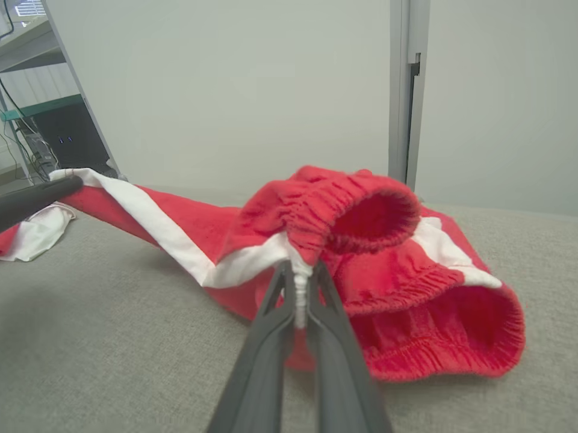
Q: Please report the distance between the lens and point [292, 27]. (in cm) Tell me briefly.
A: From the viewpoint of this photo, point [292, 27] is 61.5 cm away.
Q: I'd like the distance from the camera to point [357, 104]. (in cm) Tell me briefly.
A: The estimated depth of point [357, 104] from the camera is 62.2 cm.
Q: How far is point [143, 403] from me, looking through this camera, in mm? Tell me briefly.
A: In this image, the depth of point [143, 403] is roughly 162 mm.
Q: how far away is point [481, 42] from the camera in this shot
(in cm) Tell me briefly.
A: The range from the camera to point [481, 42] is 46.9 cm.
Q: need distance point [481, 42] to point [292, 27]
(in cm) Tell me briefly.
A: The distance of point [481, 42] from point [292, 27] is about 34.3 cm.
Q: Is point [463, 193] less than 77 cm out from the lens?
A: Yes
